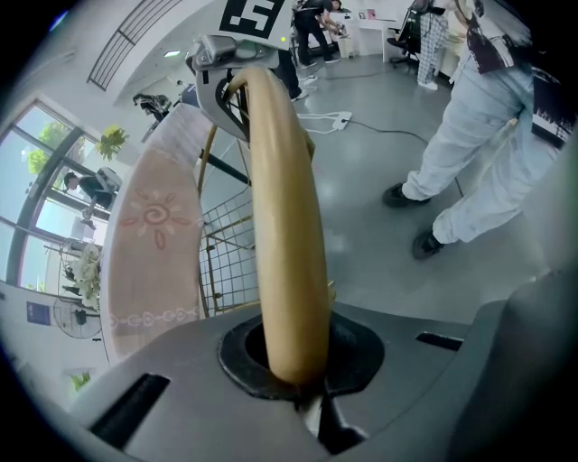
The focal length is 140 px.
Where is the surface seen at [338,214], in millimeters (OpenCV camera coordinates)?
(283, -99, 840)

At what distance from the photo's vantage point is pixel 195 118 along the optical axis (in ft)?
1.427

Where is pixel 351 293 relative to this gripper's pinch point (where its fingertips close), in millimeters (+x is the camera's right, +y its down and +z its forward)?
(320, 307, 588)

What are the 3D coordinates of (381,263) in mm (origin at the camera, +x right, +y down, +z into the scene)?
(493, 191, 681)

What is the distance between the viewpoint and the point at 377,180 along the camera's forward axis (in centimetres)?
80.2

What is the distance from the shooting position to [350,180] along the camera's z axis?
86.3cm

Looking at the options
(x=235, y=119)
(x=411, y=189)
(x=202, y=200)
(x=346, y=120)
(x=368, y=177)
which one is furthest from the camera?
(x=202, y=200)

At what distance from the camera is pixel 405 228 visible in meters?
0.671

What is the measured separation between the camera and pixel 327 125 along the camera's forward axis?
104.8 centimetres

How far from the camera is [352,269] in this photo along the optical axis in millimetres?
732

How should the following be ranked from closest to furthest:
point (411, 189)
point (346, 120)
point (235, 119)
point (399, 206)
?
point (235, 119) → point (411, 189) → point (399, 206) → point (346, 120)

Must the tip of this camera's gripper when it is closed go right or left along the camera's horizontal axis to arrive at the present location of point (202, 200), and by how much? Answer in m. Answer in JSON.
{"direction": "left", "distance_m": 1.005}

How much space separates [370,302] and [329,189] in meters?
0.747

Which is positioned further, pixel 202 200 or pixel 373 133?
pixel 202 200

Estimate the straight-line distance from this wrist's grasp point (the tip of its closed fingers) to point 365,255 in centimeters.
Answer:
74.1

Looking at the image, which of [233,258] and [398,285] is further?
[233,258]

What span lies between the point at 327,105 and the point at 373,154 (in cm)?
83.5

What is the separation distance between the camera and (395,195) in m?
0.670

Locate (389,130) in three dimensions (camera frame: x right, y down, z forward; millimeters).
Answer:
(796, -827, 846)

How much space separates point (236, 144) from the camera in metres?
1.402

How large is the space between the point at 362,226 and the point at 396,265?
0.299m

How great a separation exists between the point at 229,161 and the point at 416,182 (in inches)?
64.08

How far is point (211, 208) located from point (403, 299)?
5.464ft

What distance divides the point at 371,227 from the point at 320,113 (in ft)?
4.039

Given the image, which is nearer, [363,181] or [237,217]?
[363,181]

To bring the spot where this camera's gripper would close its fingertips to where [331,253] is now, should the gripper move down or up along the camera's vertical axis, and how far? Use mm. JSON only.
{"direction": "down", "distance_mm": 86}

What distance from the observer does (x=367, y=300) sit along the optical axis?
65.8cm
